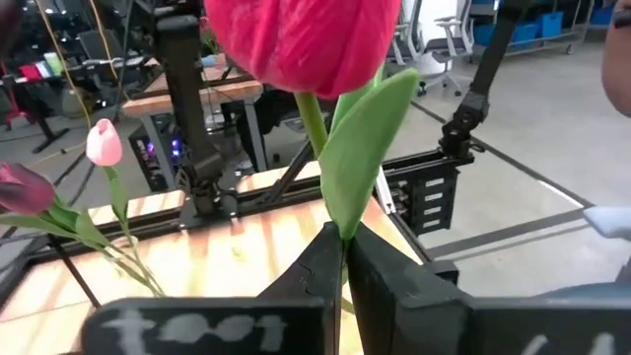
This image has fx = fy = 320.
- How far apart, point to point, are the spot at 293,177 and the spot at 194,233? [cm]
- Approximately 24.0 centimetres.
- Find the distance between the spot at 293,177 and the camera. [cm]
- The spot at 293,177 sits about 69.5 centimetres away.
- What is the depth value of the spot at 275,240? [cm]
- The spot at 275,240 sits about 62.6 centimetres away.
